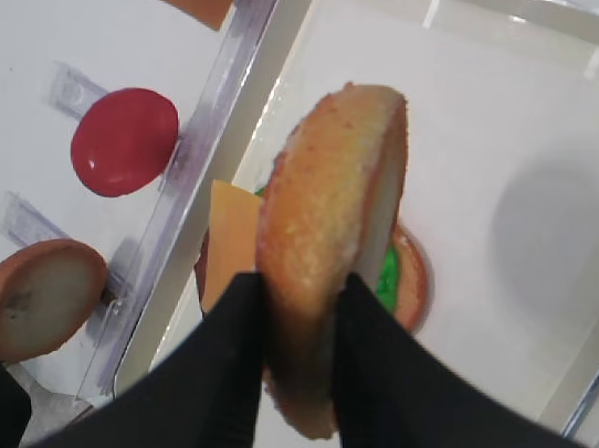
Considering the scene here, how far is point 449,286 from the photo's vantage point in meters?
0.30

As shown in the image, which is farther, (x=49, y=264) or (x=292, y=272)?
(x=49, y=264)

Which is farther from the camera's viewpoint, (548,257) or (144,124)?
(144,124)

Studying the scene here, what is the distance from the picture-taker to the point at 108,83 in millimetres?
433

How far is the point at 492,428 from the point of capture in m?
0.06

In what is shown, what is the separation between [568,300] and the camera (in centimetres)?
27.9

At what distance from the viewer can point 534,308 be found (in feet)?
0.94

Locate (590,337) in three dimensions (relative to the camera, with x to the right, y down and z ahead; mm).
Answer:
(145, 56, 275)

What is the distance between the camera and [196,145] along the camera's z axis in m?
0.38

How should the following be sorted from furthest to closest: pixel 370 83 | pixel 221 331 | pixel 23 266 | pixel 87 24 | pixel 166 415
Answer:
pixel 87 24 > pixel 23 266 > pixel 370 83 > pixel 221 331 > pixel 166 415

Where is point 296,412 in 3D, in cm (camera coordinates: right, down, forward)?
(-0.1, 4.0, 11.7)

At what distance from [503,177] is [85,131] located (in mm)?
245

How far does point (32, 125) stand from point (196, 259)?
0.719 feet

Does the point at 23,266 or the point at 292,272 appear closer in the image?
the point at 292,272

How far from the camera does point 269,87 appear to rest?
1.176 ft

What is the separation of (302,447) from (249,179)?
177 mm

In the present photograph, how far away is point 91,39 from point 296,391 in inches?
16.27

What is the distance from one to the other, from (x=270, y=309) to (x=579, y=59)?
243 mm

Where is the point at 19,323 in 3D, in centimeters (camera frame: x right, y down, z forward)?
(-19.0, 6.7, 37.2)

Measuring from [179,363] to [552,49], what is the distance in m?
0.27

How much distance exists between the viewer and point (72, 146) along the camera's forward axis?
329 millimetres

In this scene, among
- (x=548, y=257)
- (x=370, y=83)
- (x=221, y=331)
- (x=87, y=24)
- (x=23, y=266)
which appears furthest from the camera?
(x=87, y=24)

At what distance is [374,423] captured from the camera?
72 millimetres
